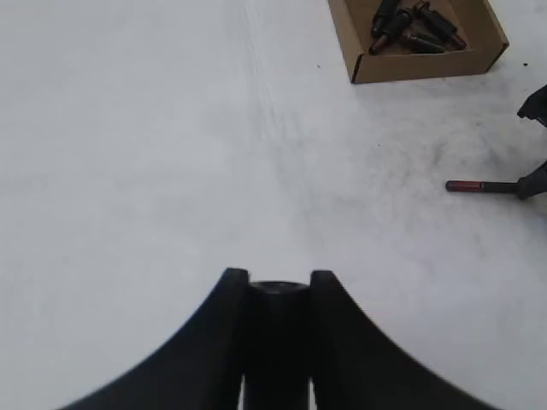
- lens-to-spot at (490,22) distance: 0.438 metres
- the spot at (116,111) camera range: 0.408 metres
- the spot at (61,183) range from camera: 0.369 metres
- Euclidean the spot at (51,292)–the spot at (441,364): 0.298 metres
- the spot at (51,292) depth from viewpoint: 0.325 metres
- the spot at (310,248) / the spot at (61,183) distance: 0.223 metres
